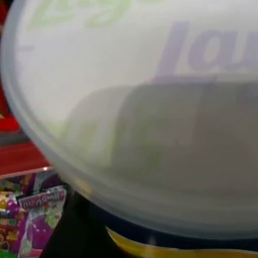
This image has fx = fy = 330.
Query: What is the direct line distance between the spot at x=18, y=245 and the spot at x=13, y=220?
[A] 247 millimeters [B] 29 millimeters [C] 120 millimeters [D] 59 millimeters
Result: D
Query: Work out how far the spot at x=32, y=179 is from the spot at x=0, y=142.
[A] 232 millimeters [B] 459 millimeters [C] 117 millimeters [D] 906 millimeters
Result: B
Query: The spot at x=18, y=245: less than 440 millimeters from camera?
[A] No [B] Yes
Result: A
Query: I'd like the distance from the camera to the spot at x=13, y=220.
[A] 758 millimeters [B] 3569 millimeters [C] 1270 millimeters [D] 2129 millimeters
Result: A
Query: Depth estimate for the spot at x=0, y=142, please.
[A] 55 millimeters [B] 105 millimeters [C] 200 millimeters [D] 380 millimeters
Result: D
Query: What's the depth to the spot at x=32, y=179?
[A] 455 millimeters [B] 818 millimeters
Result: B
